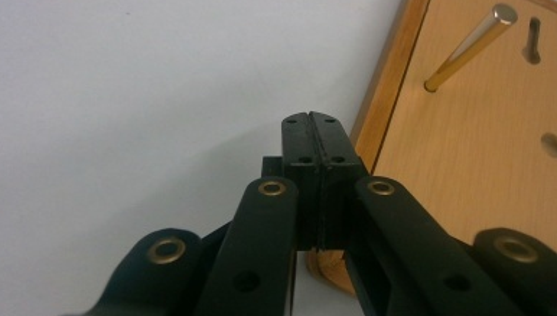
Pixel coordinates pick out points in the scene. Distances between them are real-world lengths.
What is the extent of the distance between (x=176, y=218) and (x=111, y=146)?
41mm

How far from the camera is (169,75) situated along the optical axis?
14.4 centimetres

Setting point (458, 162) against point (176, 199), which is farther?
point (458, 162)

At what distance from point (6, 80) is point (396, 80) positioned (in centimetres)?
17.6

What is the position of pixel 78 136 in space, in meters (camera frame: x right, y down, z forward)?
(-0.081, -0.009, 0.129)

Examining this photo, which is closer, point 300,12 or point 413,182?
point 413,182

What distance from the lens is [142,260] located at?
0.058 meters

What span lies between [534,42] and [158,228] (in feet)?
0.768

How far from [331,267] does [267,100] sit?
0.079 m

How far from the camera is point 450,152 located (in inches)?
5.98

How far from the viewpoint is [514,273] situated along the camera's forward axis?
0.053 m

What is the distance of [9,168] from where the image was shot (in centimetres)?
12.1

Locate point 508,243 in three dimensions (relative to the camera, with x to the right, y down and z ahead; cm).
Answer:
(4.5, 1.7, 6.0)

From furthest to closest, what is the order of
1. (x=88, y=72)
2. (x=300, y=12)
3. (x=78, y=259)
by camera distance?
(x=300, y=12) > (x=88, y=72) > (x=78, y=259)

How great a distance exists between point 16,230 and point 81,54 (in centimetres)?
7.8

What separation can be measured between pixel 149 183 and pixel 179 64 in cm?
5.8

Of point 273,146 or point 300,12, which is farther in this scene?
point 300,12

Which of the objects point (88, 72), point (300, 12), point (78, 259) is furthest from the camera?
point (300, 12)

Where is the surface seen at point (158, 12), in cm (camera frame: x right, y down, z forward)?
(-6.0, -7.2, 15.5)

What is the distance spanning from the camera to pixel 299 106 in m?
0.151

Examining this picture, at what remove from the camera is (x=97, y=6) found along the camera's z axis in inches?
5.95

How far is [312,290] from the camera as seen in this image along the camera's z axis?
0.120 metres

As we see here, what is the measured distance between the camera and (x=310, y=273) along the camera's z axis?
12.3 cm
